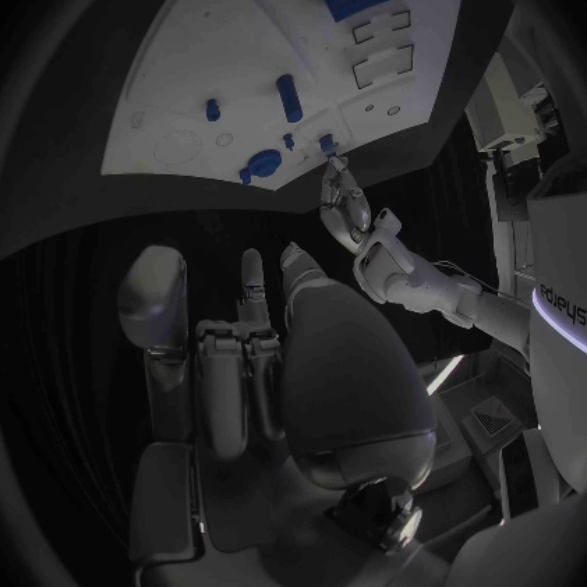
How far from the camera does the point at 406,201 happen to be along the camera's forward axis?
1.078 m

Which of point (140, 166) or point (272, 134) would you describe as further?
point (272, 134)

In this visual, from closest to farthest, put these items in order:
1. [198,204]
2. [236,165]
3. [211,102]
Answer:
[211,102] < [236,165] < [198,204]

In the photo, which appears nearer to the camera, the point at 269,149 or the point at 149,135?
the point at 149,135

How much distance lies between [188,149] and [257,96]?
11.4 cm

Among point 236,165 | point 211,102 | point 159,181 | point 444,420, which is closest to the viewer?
point 211,102

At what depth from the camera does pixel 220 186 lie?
0.346 m

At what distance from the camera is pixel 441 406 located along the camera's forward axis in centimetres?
188.7

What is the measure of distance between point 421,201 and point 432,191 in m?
0.116

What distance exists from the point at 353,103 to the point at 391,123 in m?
0.116

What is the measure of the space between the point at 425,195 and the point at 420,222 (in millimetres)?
163

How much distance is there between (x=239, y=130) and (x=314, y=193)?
445mm

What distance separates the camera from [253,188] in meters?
0.425

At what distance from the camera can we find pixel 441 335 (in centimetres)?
110.6

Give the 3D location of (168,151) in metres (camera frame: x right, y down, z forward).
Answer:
(-0.160, -0.148, 0.182)

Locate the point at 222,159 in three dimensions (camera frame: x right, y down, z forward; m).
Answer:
(-0.112, -0.171, 0.257)

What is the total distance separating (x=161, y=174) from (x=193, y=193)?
0.102 m

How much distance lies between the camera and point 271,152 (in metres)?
0.282

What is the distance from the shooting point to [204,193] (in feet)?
1.122

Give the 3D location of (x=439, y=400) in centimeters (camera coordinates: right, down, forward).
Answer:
(200.1, 114.8, 192.2)

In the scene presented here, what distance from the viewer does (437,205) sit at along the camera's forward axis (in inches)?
40.61

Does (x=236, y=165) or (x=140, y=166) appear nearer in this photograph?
(x=140, y=166)

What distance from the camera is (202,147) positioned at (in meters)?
0.209
